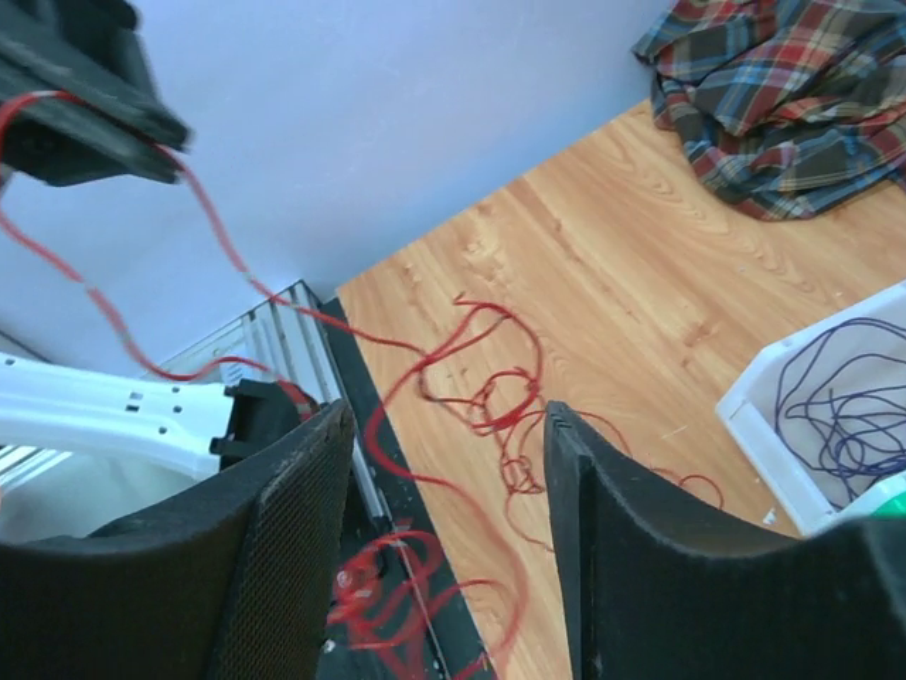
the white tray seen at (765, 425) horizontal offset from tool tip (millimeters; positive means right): +209
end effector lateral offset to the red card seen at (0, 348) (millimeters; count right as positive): Not in this picture
